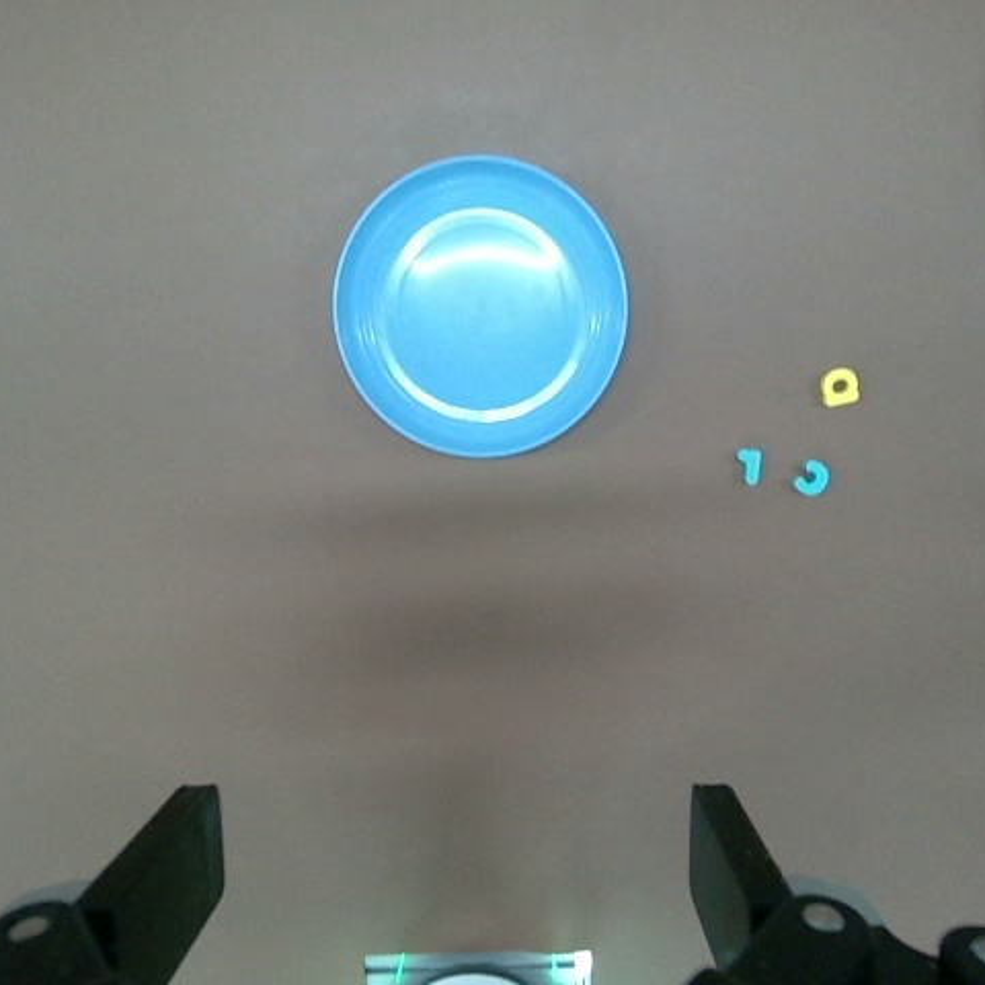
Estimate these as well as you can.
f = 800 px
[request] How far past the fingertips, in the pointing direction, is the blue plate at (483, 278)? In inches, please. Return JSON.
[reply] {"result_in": 15.7}
